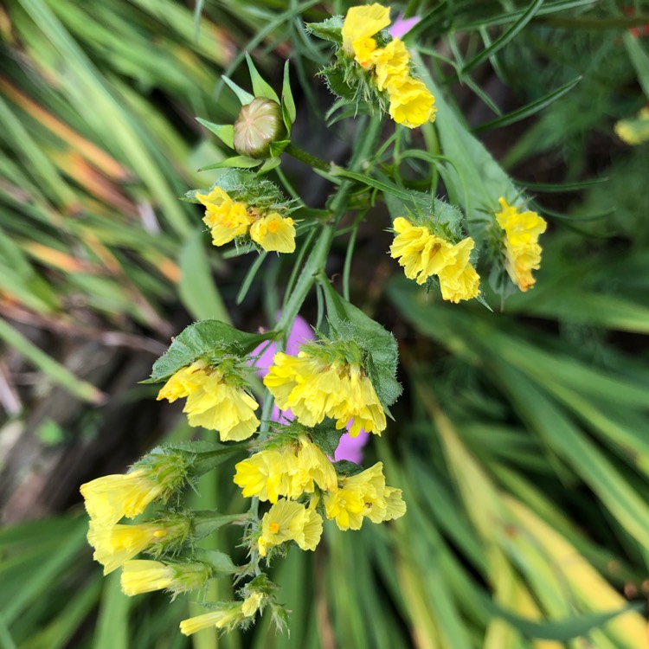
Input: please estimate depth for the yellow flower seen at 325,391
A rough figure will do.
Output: 6 inches.
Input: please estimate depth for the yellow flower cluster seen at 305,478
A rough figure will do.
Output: 6 inches.
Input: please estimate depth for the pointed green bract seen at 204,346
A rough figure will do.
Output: 6 inches.
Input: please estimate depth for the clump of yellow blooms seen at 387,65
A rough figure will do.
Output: 6 inches.
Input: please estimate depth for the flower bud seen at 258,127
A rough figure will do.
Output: 6 inches.
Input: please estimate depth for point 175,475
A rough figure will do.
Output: 7 inches.
